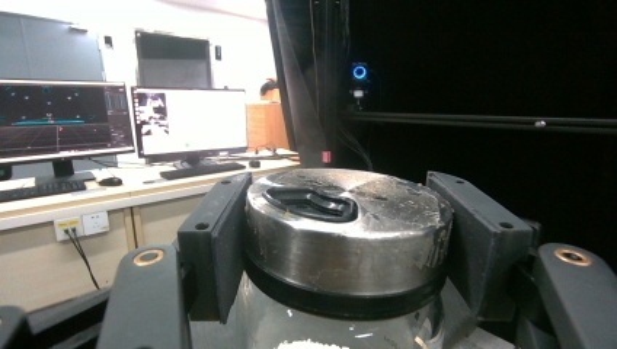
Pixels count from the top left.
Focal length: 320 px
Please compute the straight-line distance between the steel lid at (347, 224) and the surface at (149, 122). about 1789 millimeters
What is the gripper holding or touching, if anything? A clear container with a metal lid
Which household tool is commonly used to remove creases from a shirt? A clothes iron
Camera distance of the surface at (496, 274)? about 71 millimeters
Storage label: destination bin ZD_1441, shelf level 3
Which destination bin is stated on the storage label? ZD_1441
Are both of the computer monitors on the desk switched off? No, both monitors are displaying something.
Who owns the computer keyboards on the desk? The photo does not show who owns the keyboards, so I cannot tell.
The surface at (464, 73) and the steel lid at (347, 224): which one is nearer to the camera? the steel lid at (347, 224)
